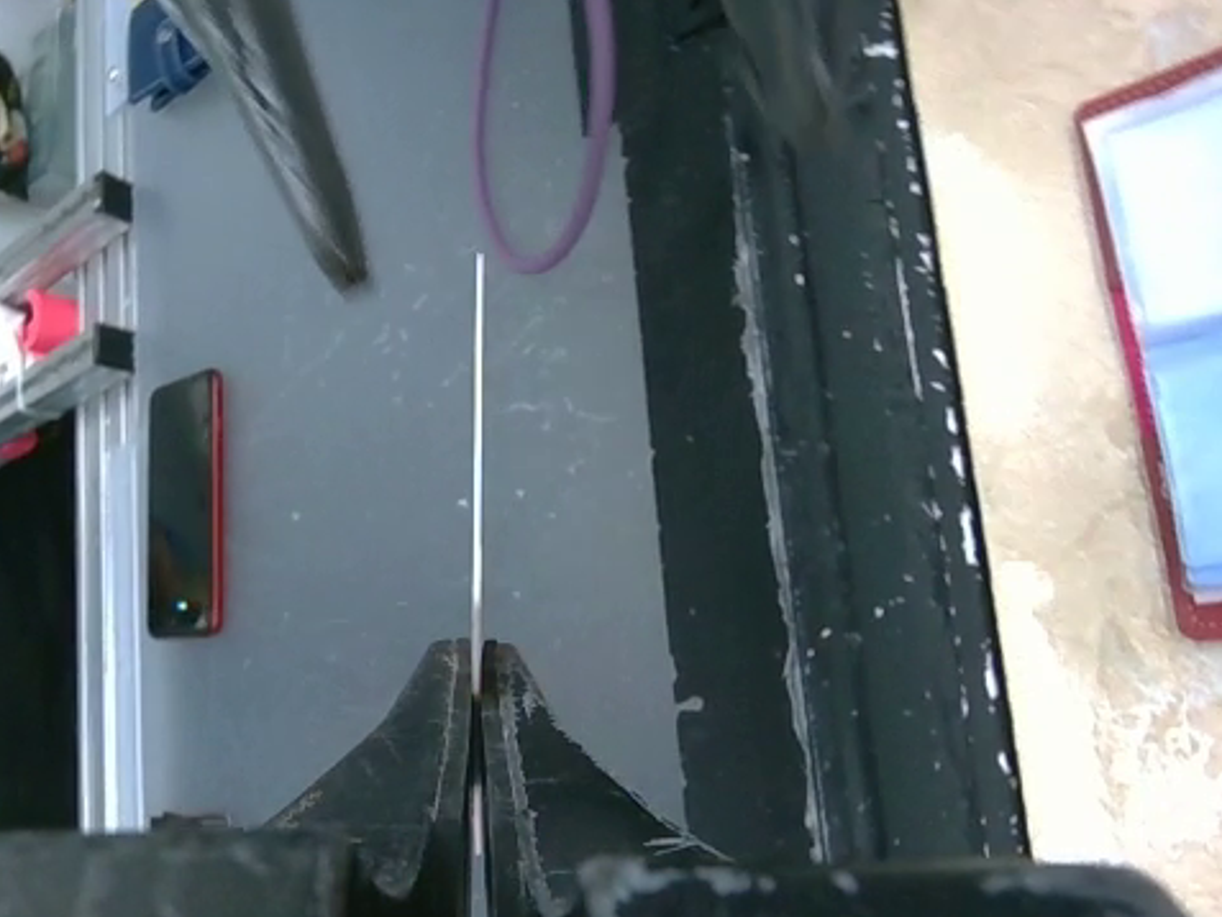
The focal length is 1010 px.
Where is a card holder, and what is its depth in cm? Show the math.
Location: (1200, 341)
Edge pixels: (1181, 65), (1181, 631)
Apparent size = 631 - 65 = 566 px
Physical size: about 15.8 cm
Distance from the camera = focal length * physical size / apparent size = 1010 * 15.8 / 566 = 28.2 cm
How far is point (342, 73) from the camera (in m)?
0.534
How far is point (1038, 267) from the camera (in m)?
0.301
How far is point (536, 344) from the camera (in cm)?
42.7
